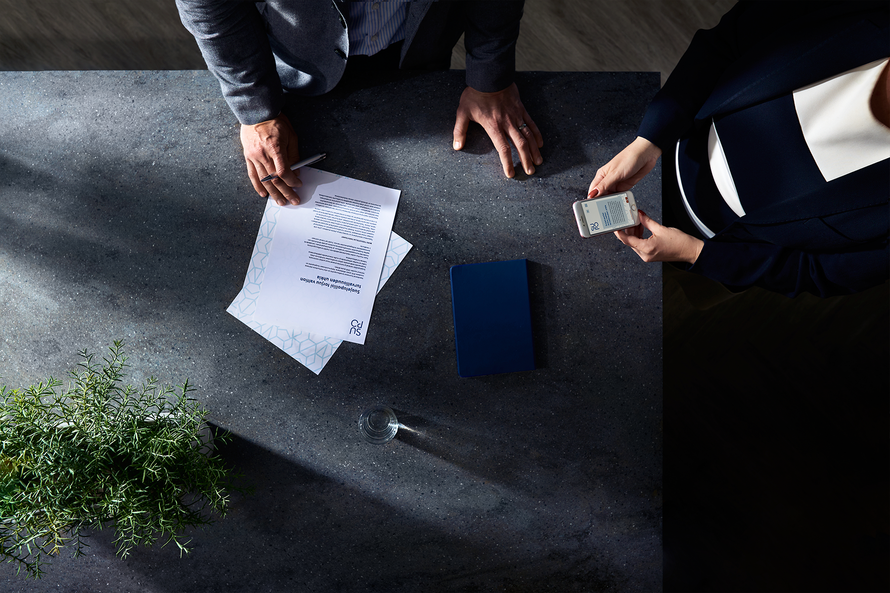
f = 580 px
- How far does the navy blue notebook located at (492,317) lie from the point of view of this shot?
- 107.6 centimeters
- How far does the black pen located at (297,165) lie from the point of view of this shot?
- 106.7 centimeters
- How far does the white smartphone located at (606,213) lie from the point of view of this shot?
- 105.3 centimeters
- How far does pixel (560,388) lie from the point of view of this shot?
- 107.9 centimeters
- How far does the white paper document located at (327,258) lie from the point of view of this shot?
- 108.1 centimeters
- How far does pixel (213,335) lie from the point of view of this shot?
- 105.8 centimeters
